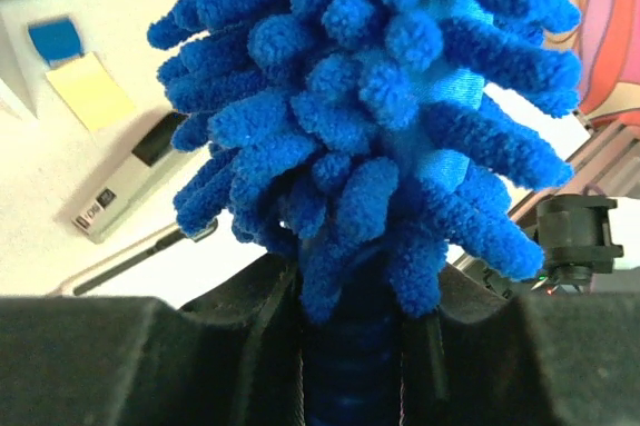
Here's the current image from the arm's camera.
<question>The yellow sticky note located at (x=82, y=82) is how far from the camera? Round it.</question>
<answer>The camera is 18 inches from the yellow sticky note located at (x=82, y=82).</answer>
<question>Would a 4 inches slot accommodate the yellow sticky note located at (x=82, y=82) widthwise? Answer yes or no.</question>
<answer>yes</answer>
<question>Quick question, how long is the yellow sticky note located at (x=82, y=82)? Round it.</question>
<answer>Around 3 inches, longest side.</answer>
